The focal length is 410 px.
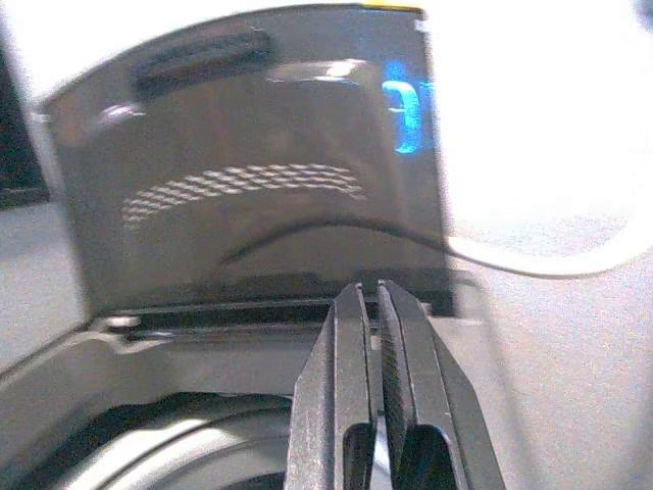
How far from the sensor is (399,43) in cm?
38.5

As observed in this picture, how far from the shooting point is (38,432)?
15.09 inches

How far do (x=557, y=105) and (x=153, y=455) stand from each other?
63.3cm

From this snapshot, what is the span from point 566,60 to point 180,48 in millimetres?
450

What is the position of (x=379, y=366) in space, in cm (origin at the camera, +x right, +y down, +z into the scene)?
(1.0, 2.7, 8.4)

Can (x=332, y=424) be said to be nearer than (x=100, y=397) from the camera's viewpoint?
Yes

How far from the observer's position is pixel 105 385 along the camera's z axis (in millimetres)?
459

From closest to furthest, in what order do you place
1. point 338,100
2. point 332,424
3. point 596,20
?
point 332,424 → point 338,100 → point 596,20

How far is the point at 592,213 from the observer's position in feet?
1.697

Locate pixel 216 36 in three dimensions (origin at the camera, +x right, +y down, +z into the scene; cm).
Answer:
(-11.7, -20.8, 43.0)

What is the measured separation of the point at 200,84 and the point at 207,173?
9.7cm

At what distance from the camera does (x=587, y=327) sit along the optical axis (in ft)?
1.705

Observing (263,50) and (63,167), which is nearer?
(263,50)

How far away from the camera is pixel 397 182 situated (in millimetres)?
417

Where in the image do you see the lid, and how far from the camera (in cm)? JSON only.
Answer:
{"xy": [255, 195], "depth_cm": 47.1}

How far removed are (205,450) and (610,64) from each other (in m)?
0.650

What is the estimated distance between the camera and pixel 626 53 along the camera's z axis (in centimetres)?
47.6

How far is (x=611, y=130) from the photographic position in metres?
0.496
